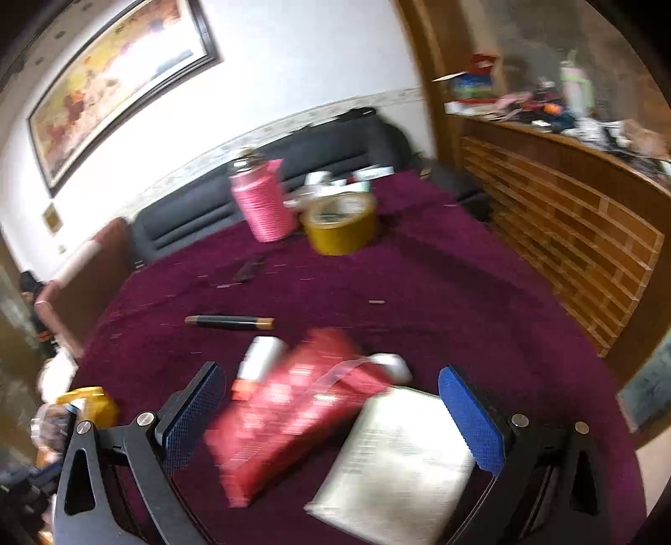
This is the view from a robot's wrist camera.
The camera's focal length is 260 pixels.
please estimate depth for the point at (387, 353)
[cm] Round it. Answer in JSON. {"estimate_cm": 24}
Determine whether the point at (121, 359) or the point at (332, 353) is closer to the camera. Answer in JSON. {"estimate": "point at (332, 353)"}
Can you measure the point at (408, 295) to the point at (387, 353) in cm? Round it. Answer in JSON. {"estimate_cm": 8}
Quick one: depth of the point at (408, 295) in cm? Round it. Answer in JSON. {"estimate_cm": 28}
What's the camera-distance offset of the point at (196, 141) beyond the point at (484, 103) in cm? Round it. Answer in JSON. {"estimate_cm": 57}
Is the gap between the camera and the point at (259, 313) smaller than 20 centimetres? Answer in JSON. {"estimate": false}
